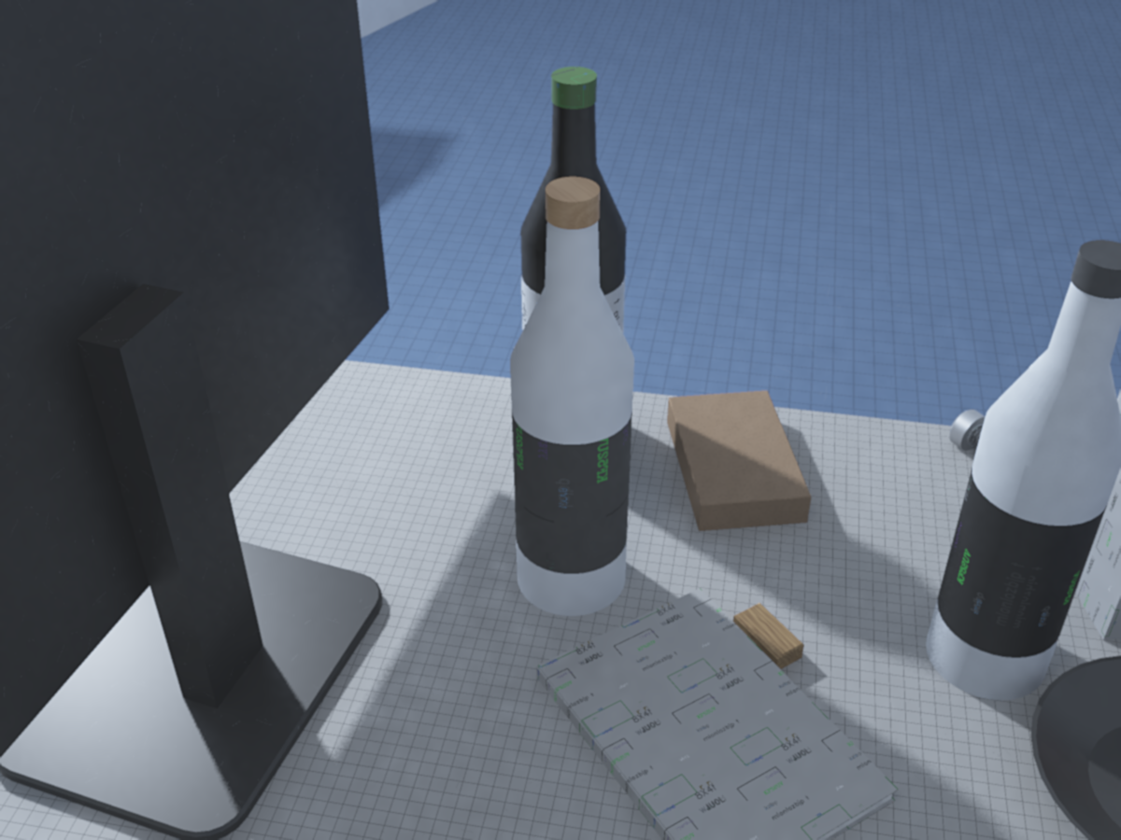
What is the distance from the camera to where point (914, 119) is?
3288 mm

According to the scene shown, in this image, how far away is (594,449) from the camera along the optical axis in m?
0.745

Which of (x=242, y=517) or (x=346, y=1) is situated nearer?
(x=346, y=1)

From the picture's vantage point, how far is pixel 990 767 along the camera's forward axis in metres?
0.733

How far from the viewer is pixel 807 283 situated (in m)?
2.625

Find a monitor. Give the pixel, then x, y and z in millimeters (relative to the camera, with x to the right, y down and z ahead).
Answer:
(115, 399), at (-224, -11, 615)

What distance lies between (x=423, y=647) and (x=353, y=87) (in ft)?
1.230

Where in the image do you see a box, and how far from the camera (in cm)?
(736, 461), 91.9 cm

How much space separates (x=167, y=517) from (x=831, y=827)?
1.333 feet

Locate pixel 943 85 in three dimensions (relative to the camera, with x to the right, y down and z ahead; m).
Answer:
(1.087, -0.949, 3.467)

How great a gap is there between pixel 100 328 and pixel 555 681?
0.350 meters

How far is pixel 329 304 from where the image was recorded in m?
0.844

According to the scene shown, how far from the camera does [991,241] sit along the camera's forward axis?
2.766 meters

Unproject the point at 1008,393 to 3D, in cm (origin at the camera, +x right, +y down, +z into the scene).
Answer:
(25.1, -1.5, 68.6)

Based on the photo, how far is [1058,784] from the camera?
70.1cm

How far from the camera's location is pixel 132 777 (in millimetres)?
718

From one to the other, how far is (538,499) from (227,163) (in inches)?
10.83

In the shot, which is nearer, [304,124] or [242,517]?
[304,124]

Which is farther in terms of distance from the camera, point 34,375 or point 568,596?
point 568,596
